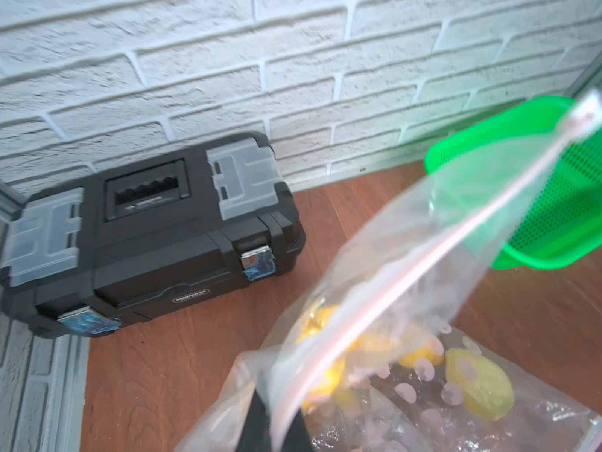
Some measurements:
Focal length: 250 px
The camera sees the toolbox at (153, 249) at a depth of 12.8 inches.
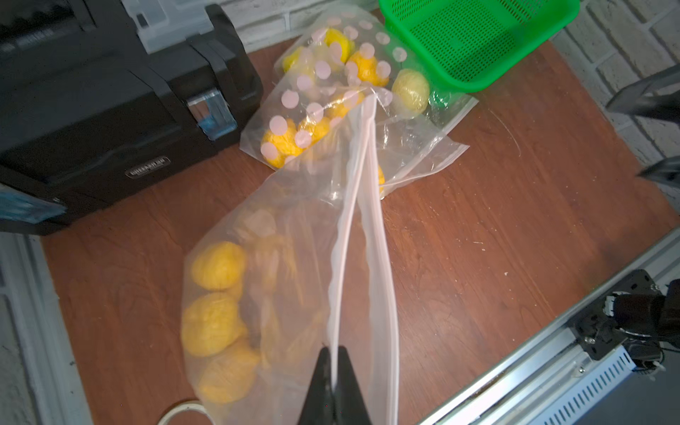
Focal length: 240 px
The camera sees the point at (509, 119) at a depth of 20.4 inches.
